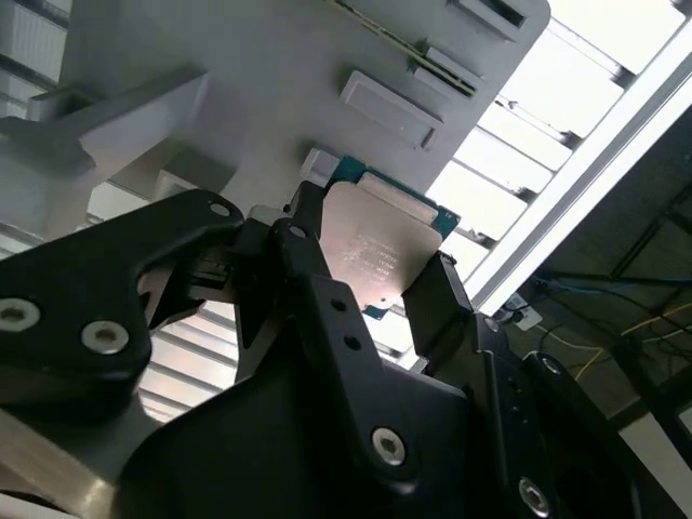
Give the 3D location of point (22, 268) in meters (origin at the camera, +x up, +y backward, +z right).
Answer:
(-0.002, -0.064, -0.049)

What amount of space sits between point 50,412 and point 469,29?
0.234 metres

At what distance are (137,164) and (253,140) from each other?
0.077 meters

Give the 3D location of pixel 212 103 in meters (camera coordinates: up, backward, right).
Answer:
(0.088, -0.244, -0.076)

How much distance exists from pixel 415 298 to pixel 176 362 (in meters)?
0.286

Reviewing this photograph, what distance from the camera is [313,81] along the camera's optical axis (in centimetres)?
23.5

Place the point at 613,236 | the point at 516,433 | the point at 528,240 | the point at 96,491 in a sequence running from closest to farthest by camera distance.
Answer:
the point at 96,491 < the point at 516,433 < the point at 528,240 < the point at 613,236

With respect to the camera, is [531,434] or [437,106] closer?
[531,434]

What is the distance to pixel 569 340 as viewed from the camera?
139.4 cm

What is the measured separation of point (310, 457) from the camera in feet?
0.209

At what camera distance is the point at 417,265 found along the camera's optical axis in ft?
0.488

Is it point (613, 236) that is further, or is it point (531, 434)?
point (613, 236)

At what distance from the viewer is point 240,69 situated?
0.234 m

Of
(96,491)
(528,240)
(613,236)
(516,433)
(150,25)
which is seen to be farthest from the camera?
(613,236)

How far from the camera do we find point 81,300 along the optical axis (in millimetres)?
65

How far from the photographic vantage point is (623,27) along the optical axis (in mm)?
218

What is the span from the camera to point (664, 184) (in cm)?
107.4

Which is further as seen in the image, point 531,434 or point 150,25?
point 150,25

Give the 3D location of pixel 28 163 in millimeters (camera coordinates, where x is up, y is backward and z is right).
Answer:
(26, -119, -89)

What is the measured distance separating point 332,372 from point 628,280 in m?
1.315

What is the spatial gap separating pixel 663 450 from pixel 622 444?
5.951ft

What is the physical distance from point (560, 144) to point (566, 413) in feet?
0.661

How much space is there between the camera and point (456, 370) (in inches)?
4.21
